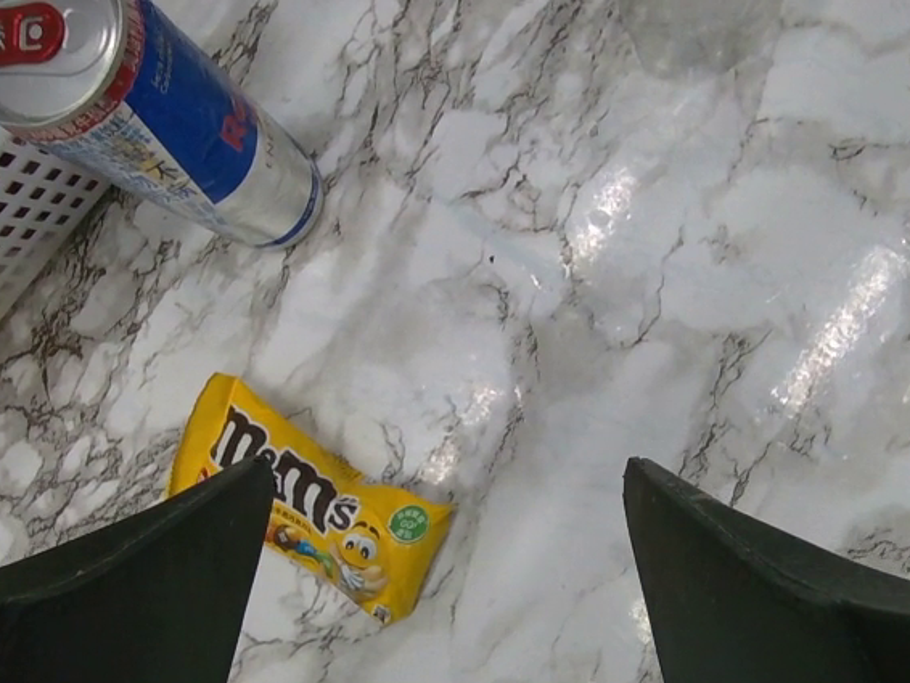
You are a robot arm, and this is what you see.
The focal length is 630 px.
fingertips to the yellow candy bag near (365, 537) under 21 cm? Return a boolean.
True

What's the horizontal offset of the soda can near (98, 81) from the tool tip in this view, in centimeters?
8.9 cm to the left.

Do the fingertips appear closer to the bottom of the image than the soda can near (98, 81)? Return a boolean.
True.

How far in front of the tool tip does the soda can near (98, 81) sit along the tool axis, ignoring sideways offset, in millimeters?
81 mm.

